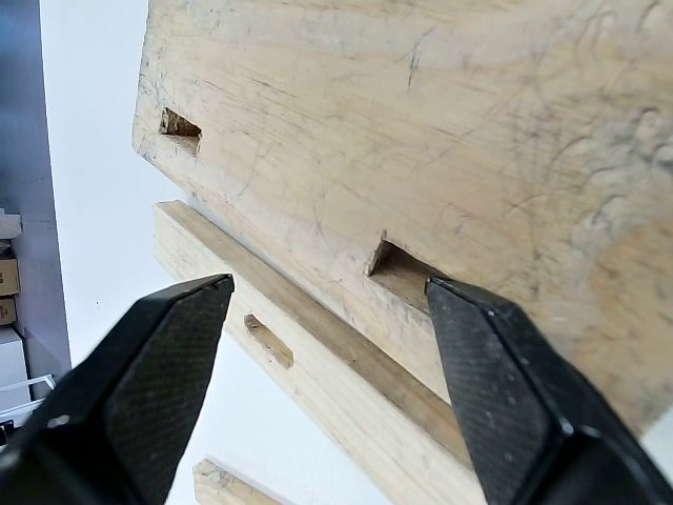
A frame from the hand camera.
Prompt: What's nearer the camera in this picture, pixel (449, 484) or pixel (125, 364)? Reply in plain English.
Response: Comparing how far pixel (449, 484) and pixel (125, 364) are from the camera, the nearer is pixel (125, 364).

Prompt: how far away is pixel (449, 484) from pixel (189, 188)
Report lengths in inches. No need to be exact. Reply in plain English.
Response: The distance of pixel (189, 188) from pixel (449, 484) is about 6 inches.

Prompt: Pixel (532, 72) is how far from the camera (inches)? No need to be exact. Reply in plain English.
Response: Along the camera's viewing axis, pixel (532, 72) is 3 inches out.

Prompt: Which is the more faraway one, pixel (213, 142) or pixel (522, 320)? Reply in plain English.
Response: Checking pixel (213, 142) against pixel (522, 320), the farther from the camera turns out to be pixel (213, 142).

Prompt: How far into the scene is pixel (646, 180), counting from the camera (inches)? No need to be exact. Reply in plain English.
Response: From the lens, pixel (646, 180) is about 2 inches away.

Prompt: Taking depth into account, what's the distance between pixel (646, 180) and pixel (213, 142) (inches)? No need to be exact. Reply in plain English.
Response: The 3D distance between pixel (646, 180) and pixel (213, 142) comes to 6 inches.

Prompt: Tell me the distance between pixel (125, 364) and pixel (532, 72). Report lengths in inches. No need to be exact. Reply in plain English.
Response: The estimated distance from pixel (532, 72) to pixel (125, 364) is 4 inches.

